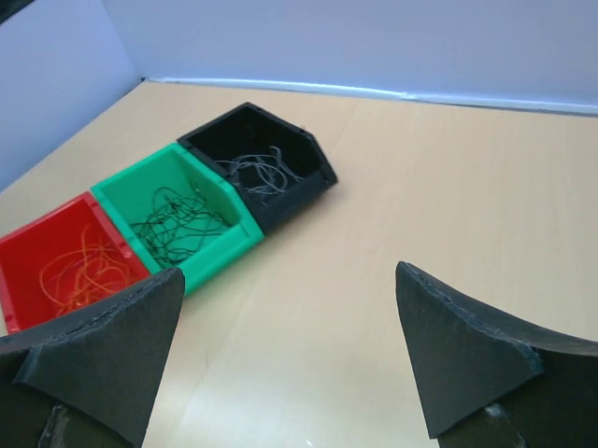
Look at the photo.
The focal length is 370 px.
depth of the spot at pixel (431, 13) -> Approximately 53.7 cm.
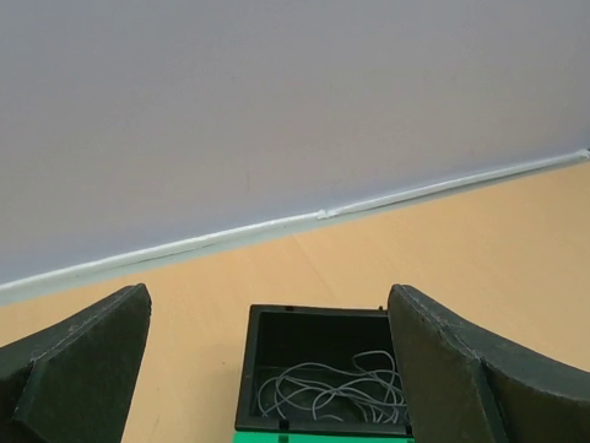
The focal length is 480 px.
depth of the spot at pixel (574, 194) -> Approximately 73.5 cm.
